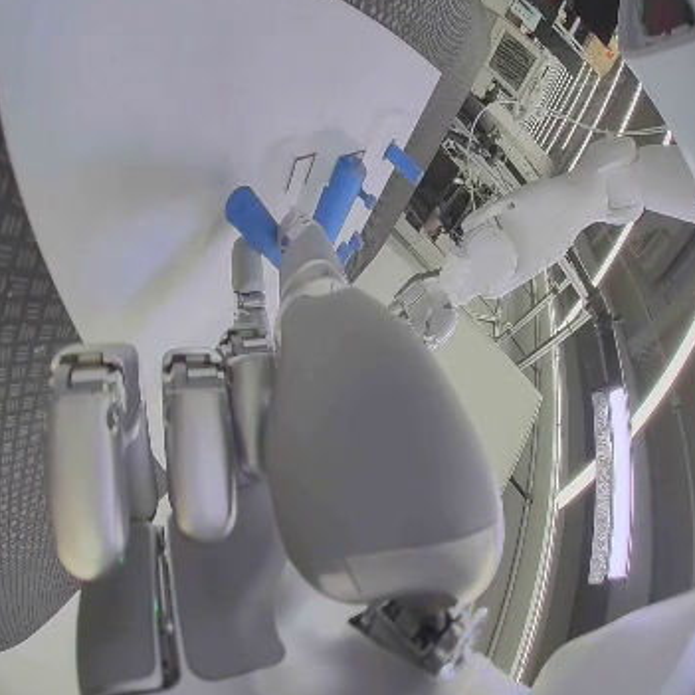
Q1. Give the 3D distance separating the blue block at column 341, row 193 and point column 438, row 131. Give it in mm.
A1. That's roughly 450 mm.

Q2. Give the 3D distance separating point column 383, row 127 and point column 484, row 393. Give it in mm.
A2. That's roughly 1240 mm.

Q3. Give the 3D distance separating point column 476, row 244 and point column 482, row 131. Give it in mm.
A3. That's roughly 523 mm.

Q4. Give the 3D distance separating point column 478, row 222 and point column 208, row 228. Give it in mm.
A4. That's roughly 398 mm.

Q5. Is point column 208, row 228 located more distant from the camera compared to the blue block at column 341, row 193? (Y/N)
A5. N

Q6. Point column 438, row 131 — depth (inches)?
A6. Depth: 18.2 in.

